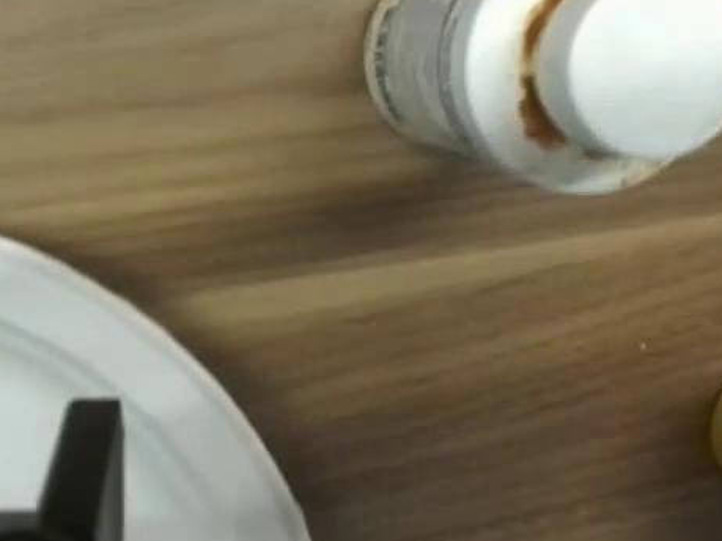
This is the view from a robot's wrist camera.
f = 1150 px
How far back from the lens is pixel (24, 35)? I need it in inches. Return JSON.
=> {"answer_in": 9.3}
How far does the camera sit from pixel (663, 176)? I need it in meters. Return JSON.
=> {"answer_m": 0.272}
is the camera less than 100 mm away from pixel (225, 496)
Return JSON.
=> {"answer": false}
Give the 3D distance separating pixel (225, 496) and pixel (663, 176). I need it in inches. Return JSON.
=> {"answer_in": 4.8}
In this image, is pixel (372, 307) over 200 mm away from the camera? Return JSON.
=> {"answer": true}
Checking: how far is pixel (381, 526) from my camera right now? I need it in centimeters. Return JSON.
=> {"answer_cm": 27.7}
